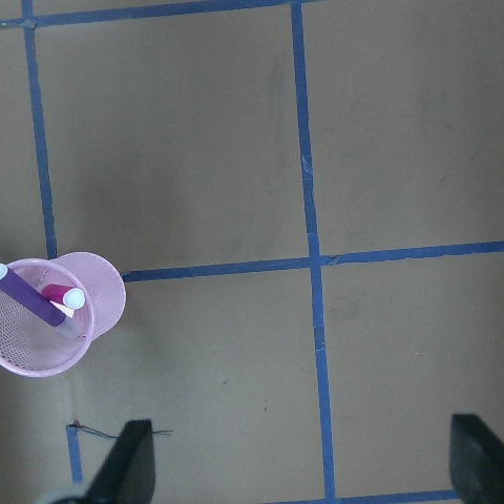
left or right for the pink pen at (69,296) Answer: Left
